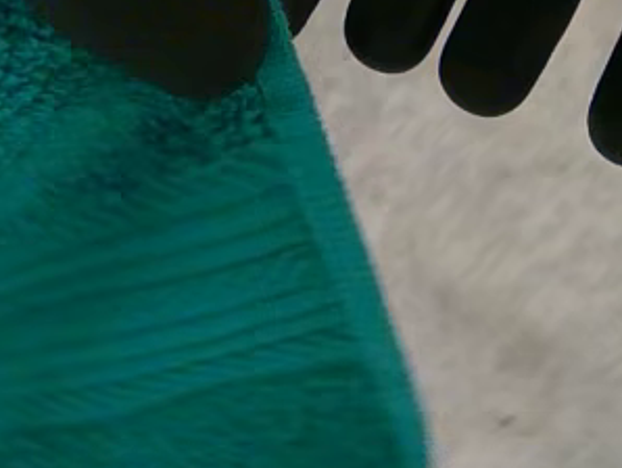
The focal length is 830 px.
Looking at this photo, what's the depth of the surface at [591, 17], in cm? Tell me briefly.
55.3 centimetres or so.

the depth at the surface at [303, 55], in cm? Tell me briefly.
Looks like 62.2 centimetres.

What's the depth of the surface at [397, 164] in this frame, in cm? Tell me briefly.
I'd estimate 61.2 centimetres.

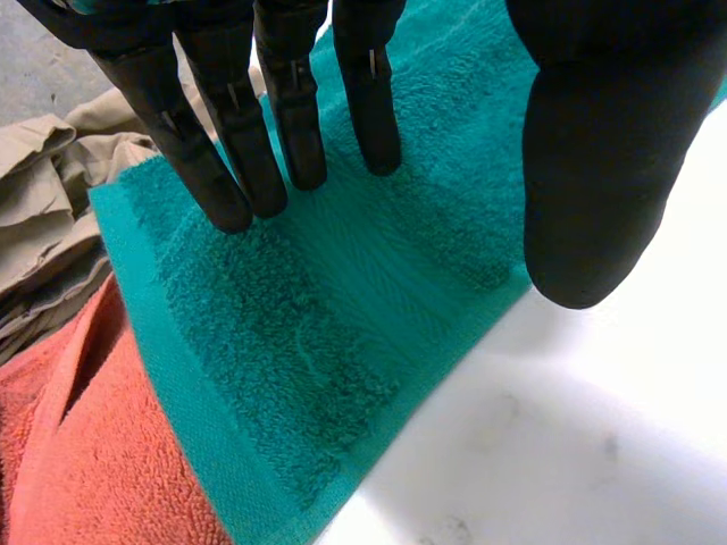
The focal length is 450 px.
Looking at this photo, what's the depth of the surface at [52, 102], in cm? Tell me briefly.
49.1 centimetres or so.

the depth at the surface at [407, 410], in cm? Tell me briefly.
Looks like 13.5 centimetres.

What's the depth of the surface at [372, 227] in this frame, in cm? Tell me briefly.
I'd estimate 16.6 centimetres.

